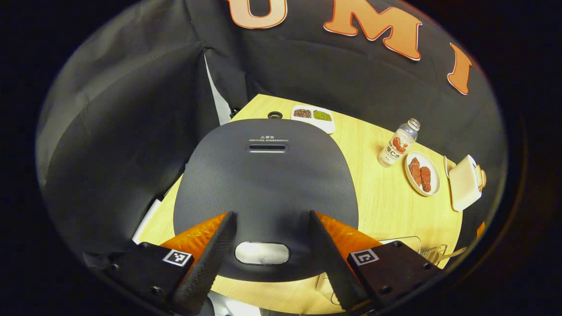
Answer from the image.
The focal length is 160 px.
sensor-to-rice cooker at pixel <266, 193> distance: 7 in
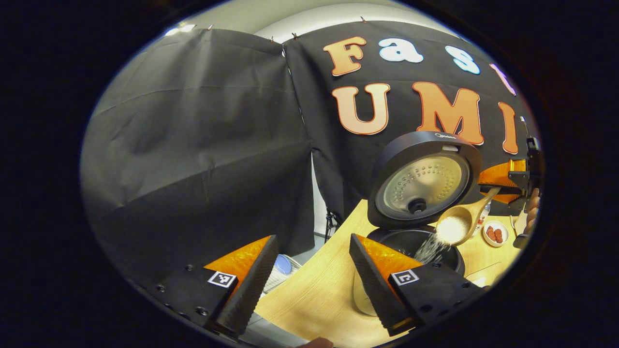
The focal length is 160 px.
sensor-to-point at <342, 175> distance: 43 in
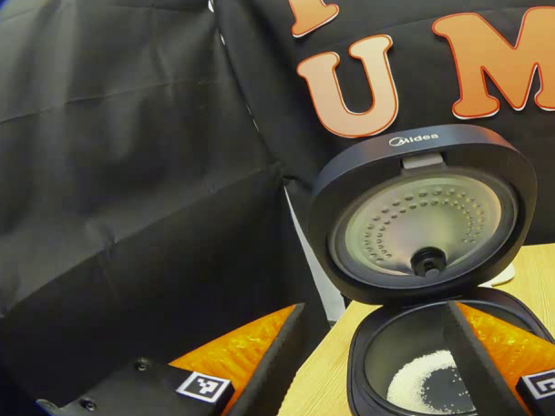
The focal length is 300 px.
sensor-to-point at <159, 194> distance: 29 in
